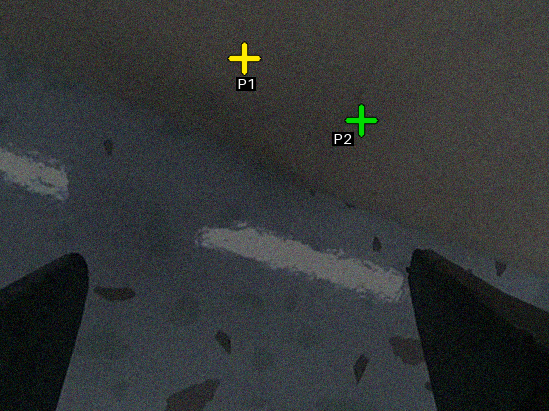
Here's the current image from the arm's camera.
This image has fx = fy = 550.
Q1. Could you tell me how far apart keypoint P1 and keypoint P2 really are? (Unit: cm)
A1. Approximately 4.7 cm

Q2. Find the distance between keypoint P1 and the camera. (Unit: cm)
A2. Approximately 18.2 cm

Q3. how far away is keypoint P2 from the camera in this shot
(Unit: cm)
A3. Approximately 19.5 cm

